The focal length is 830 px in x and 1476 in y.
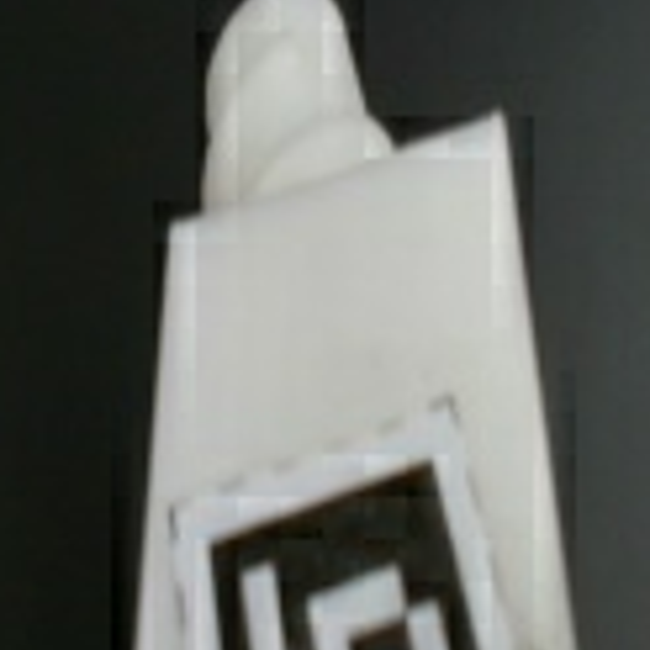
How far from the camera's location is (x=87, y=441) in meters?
0.173

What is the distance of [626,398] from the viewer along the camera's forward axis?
0.604ft

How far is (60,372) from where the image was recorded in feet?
0.574

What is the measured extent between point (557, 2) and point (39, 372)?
0.415ft

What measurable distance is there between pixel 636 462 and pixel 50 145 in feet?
0.437

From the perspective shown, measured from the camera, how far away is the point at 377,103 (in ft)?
0.625

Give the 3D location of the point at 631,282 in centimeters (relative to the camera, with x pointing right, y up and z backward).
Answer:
(6.8, 0.5, -18.8)

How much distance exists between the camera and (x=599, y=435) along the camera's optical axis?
182mm

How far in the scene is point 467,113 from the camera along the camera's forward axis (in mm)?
192

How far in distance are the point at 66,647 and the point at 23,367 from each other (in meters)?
0.035

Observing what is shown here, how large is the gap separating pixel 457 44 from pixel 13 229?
0.336ft

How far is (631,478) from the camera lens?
0.182 meters

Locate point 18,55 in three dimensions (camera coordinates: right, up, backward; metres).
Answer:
(-0.069, 0.034, -0.186)

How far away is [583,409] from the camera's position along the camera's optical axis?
0.600 ft

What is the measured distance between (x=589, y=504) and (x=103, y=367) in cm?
10.5

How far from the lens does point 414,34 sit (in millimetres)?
194

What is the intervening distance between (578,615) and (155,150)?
0.106 meters

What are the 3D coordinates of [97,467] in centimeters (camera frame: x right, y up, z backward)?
(-4.7, -1.7, -17.3)
